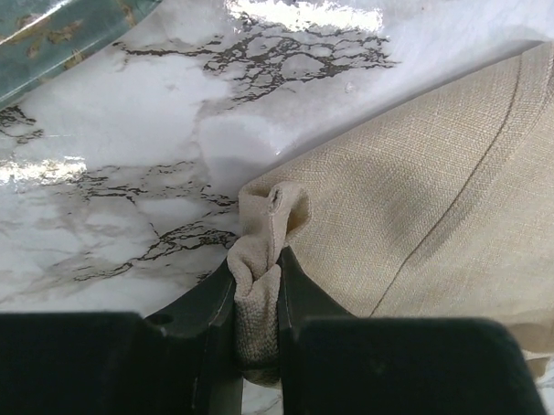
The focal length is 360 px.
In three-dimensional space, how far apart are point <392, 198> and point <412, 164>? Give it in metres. Point <412, 164> lies at a distance from point <392, 198> of about 0.018 metres.
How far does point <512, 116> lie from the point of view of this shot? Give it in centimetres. The z-distance from the camera to point <512, 116> is 15.4 centimetres.
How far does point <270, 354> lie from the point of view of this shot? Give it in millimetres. The range from the camera to point <270, 354> is 96 millimetres.
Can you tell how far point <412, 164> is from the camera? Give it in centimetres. Seen from the camera, point <412, 164> lies at a depth of 15.3 centimetres.
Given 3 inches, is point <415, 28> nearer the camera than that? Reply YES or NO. NO
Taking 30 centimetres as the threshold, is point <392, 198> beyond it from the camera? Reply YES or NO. NO
